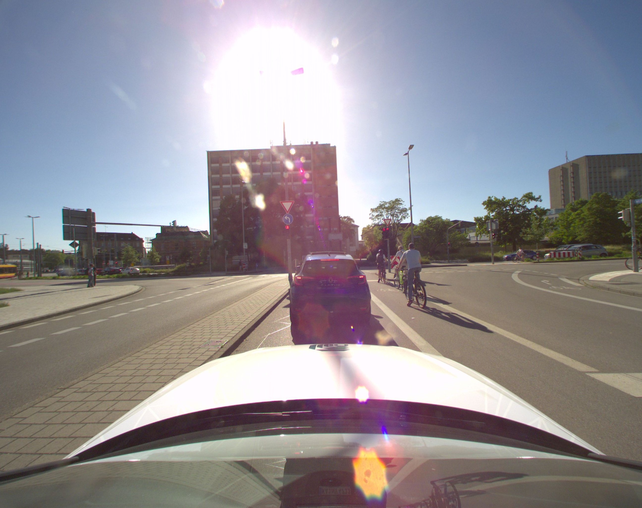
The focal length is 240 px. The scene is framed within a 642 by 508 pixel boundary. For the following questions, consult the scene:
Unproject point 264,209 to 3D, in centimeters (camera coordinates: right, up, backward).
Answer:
(-1279, 898, -5067)

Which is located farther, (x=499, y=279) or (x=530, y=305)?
(x=499, y=279)

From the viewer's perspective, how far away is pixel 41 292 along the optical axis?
634 inches

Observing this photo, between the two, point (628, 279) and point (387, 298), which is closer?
point (387, 298)

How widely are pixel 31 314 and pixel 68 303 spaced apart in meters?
2.22

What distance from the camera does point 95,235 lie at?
1989 cm

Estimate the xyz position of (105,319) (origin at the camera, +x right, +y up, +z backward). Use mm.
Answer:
(-6117, -1839, -6664)

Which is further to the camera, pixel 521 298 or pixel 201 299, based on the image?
pixel 201 299

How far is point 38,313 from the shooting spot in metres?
7.97

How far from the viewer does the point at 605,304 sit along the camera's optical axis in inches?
257

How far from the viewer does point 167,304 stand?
28.0 ft

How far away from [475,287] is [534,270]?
781 cm

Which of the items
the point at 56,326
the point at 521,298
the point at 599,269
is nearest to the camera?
the point at 56,326

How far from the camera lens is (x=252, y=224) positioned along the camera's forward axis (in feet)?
171

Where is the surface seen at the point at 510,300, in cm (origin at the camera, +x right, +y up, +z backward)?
(575, -146, -748)

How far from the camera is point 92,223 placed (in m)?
19.5

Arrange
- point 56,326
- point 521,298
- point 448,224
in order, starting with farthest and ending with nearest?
point 448,224 → point 521,298 → point 56,326

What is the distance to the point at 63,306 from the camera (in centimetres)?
923

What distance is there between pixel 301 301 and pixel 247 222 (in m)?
49.7

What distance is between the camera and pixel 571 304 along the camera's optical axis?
263 inches

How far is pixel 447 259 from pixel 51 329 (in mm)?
46757

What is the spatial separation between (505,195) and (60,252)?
318 ft

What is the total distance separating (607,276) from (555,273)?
1.96 meters
